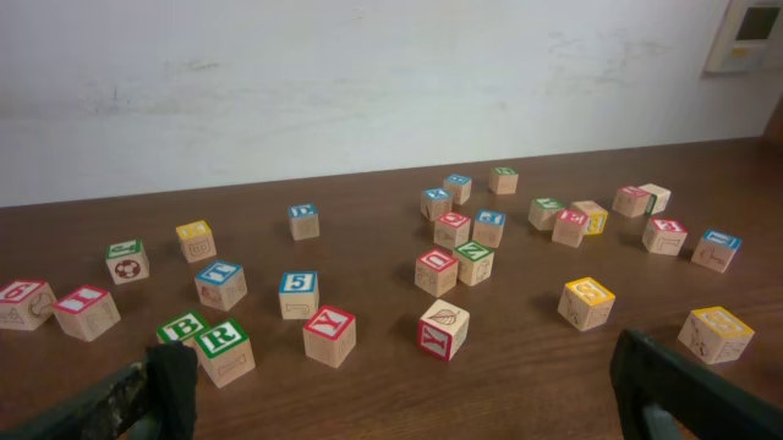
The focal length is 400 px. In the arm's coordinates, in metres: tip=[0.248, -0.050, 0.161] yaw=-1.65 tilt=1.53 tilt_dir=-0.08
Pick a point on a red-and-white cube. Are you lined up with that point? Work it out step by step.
Red-and-white cube: at (28, 300)
Going straight down, the gripper lands: below the picture
Gap right in the picture ≈ -0.302 m
Gap up in the picture ≈ 0.190 m
Picture right, in the arm's axes = (cos(yaw), sin(yaw)) = (cos(-1.65), sin(-1.65)) = (-0.079, -0.997)
Picture up, in the arm's axes = (-sin(yaw), cos(yaw)) = (0.997, -0.079)
Move = gap right × picture right + gap up × picture up = -0.302 × (-0.079, -0.997) + 0.190 × (0.997, -0.079) = (0.213, 0.286) m
New position = tip + move = (0.248, -0.050) + (0.213, 0.286) = (0.461, 0.236) m
Distance to move = √(0.213² + 0.286²) = 0.357 m
Lined up (within 0.02 m)? 0.357 ≥ 0.02, so no
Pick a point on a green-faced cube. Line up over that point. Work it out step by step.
Green-faced cube: at (126, 256)
Going straight down, the gripper lands: below the picture
Gap right in the picture ≈ -0.254 m
Gap up in the picture ≈ 0.250 m
Picture right, in the arm's axes = (cos(yaw), sin(yaw)) = (cos(-1.65), sin(-1.65)) = (-0.079, -0.997)
Picture up, in the arm's axes = (-sin(yaw), cos(yaw)) = (0.997, -0.079)
Move = gap right × picture right + gap up × picture up = -0.254 × (-0.079, -0.997) + 0.250 × (0.997, -0.079) = (0.269, 0.233) m
New position = tip + move = (0.248, -0.050) + (0.269, 0.233) = (0.517, 0.183) m
Distance to move = √(0.269² + 0.233²) = 0.356 m
Lined up before moving (within 0.02 m)? 0.356 ≥ 0.02, so no
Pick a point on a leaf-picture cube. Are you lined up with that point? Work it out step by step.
Leaf-picture cube: at (444, 319)
Going straight down, the gripper lands: below the picture
Gap right in the picture ≈ 0.045 m
Gap up in the picture ≈ 0.170 m
Picture right, in the arm's axes = (cos(yaw), sin(yaw)) = (cos(-1.65), sin(-1.65)) = (-0.079, -0.997)
Picture up, in the arm's axes = (-sin(yaw), cos(yaw)) = (0.997, -0.079)
Move = gap right × picture right + gap up × picture up = 0.045 × (-0.079, -0.997) + 0.170 × (0.997, -0.079) = (0.166, -0.058) m
New position = tip + move = (0.248, -0.050) + (0.166, -0.058) = (0.414, -0.108) m
Distance to move = √(0.166² + (-0.058)²) = 0.176 m
Lined up (within 0.02 m)? 0.176 ≥ 0.02, so no
